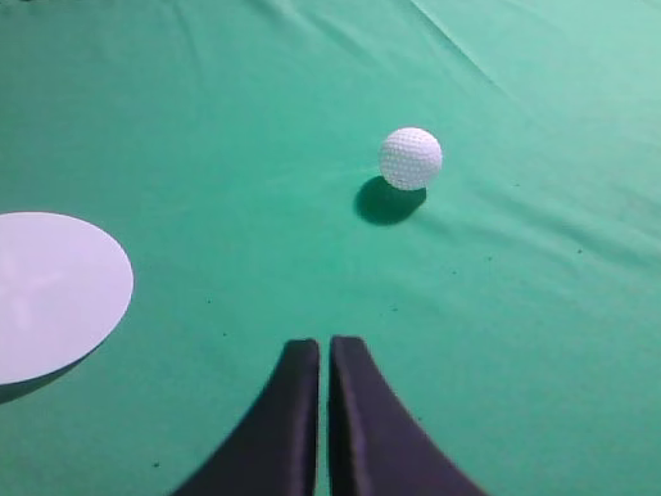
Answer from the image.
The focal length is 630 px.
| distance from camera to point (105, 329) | 0.322 m |
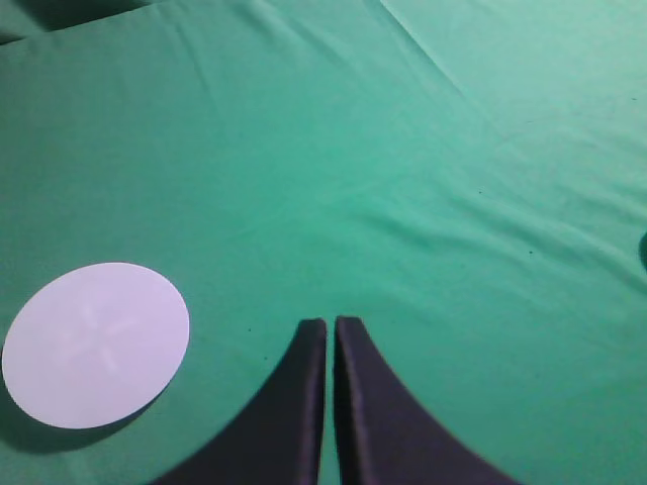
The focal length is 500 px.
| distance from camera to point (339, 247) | 0.384 m |
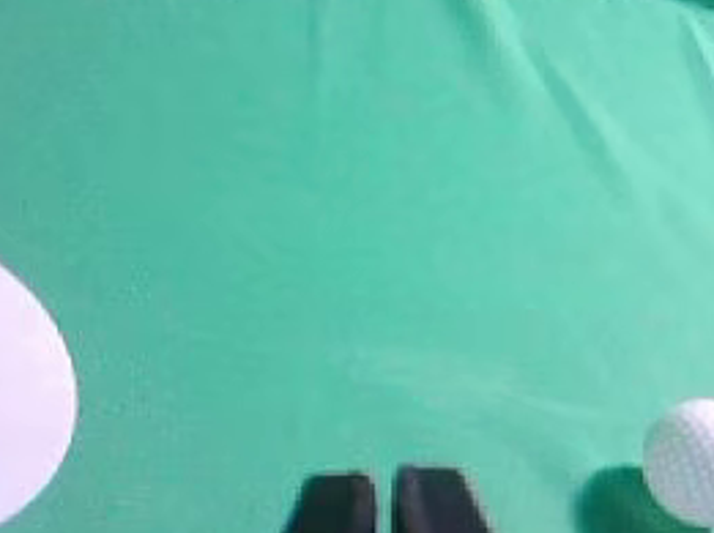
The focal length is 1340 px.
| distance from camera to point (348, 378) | 0.439 m |
